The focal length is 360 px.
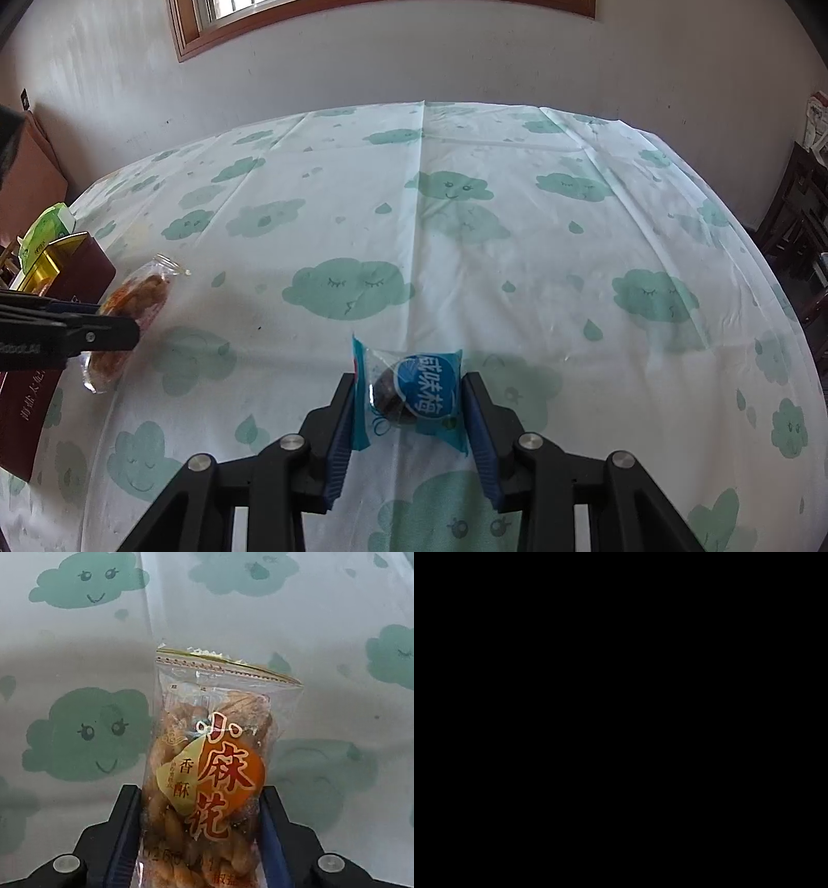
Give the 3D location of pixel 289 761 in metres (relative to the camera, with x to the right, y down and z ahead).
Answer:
(0.037, 0.019, 0.159)

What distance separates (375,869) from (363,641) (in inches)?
4.72

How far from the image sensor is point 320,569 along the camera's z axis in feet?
0.651

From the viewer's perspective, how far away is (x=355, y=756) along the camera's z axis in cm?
16.2

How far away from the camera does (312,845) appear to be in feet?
0.279

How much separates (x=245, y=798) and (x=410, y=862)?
10.8 centimetres

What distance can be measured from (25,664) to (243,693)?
0.115 m

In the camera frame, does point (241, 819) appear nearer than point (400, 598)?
Yes

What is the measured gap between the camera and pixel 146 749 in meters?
0.156

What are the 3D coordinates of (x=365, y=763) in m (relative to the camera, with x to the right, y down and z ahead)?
(0.076, 0.022, 0.161)

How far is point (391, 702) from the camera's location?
17.3 centimetres

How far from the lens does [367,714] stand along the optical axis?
0.169 meters

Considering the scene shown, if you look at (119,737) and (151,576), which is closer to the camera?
(119,737)

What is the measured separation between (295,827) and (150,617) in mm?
130

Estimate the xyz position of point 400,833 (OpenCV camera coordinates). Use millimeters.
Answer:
(95, 56, 151)

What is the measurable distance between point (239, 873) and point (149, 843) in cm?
2.9

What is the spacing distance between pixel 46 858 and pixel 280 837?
106 millimetres

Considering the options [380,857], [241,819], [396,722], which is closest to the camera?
[241,819]

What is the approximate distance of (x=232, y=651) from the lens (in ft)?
0.573

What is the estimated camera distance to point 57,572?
18.5 cm

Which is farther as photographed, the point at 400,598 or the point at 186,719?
the point at 400,598

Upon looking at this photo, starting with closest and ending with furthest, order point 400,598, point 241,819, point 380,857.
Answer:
point 241,819 < point 380,857 < point 400,598

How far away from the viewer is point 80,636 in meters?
0.172
